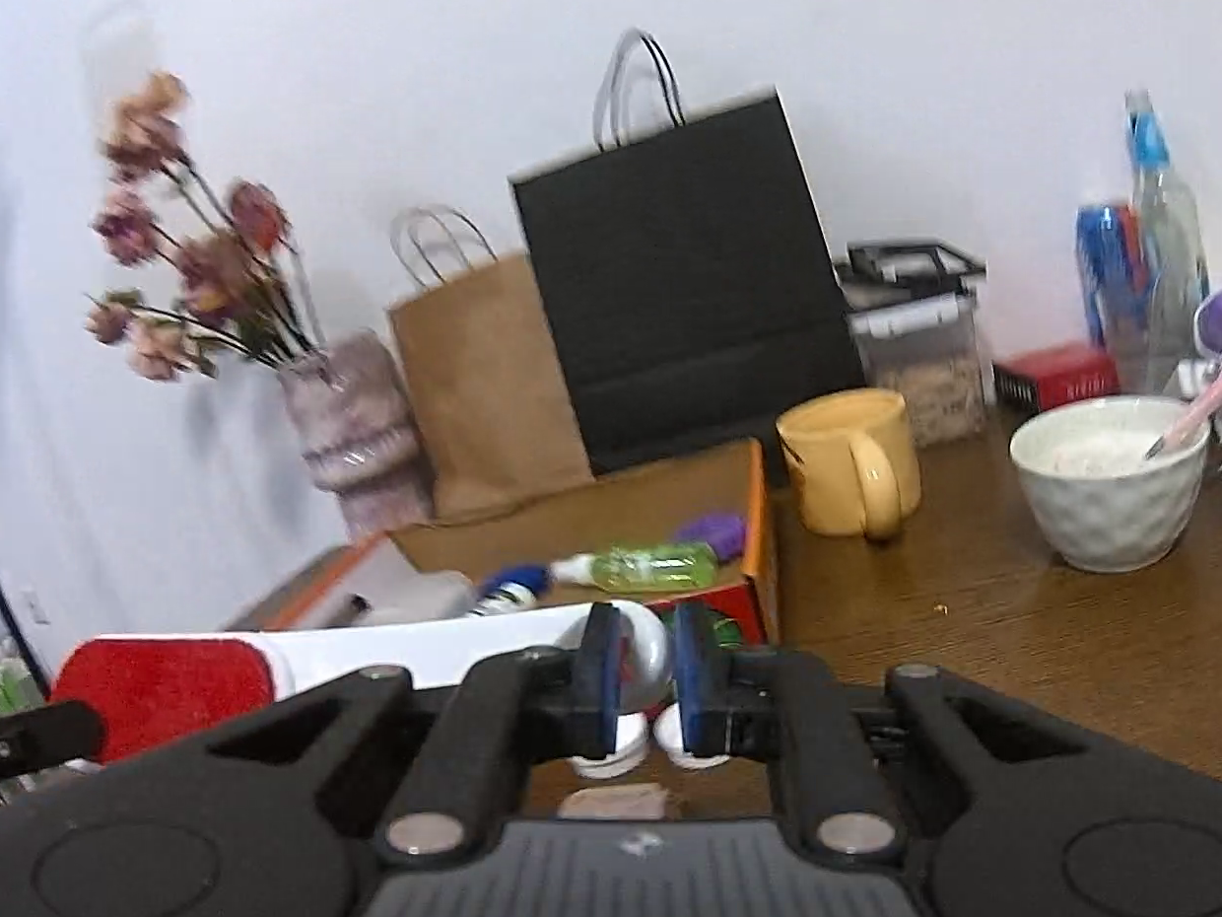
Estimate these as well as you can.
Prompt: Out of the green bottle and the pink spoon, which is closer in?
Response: The closer one is the pink spoon.

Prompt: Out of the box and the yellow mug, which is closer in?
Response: The closer one is the box.

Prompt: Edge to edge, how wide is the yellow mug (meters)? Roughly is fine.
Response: That'd be about 0.09 m.

